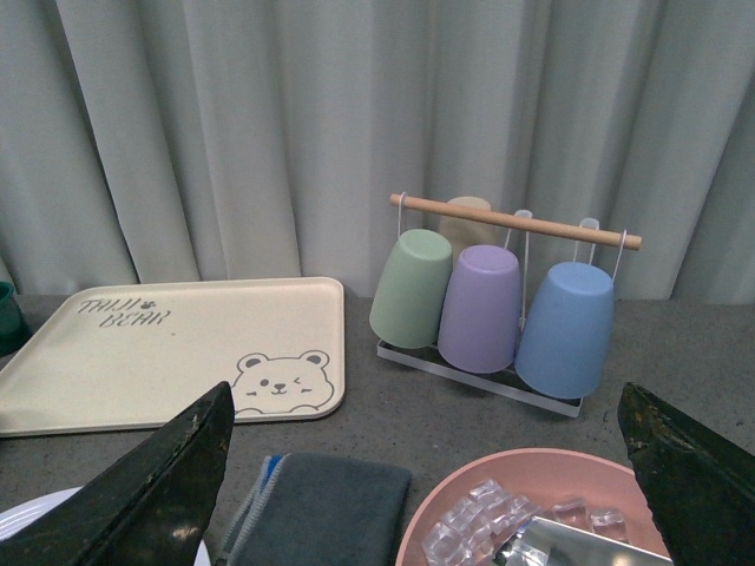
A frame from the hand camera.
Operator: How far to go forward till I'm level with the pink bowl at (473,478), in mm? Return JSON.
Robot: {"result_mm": 128}
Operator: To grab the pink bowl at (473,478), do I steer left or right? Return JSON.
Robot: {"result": "right"}
